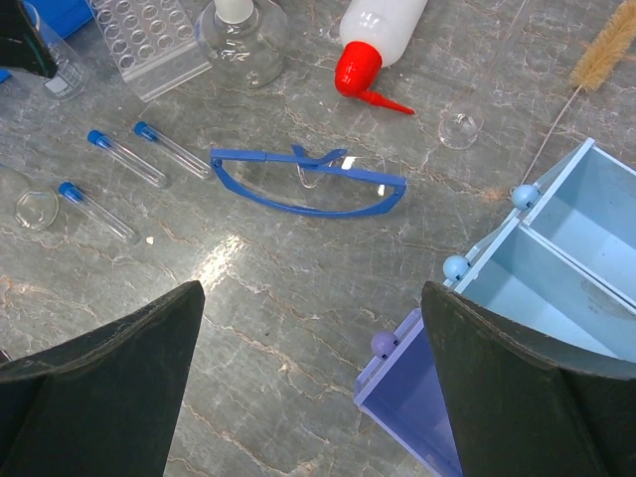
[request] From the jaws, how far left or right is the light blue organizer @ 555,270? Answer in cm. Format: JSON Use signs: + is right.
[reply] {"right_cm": 15.9}
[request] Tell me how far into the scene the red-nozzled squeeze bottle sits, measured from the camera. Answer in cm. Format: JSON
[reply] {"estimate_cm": 30.9}
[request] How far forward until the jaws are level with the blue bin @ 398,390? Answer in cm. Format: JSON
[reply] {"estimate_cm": 2.0}
